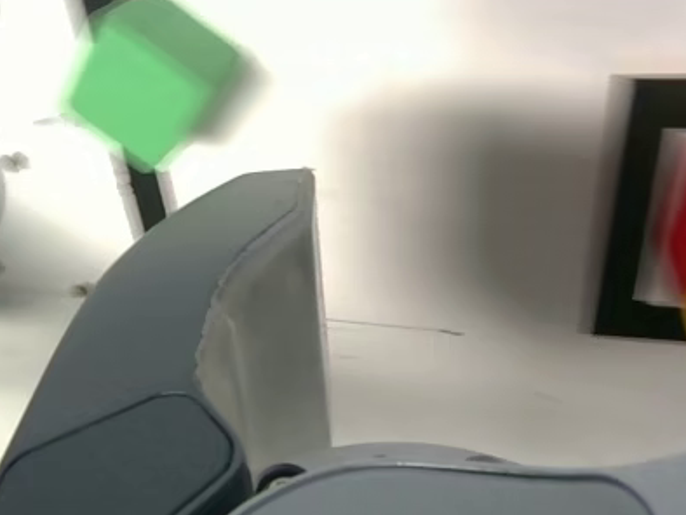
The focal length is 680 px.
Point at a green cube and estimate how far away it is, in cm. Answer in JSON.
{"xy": [155, 73], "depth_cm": 21.2}
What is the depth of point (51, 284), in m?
0.34
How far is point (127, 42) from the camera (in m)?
0.21
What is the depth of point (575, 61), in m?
0.22
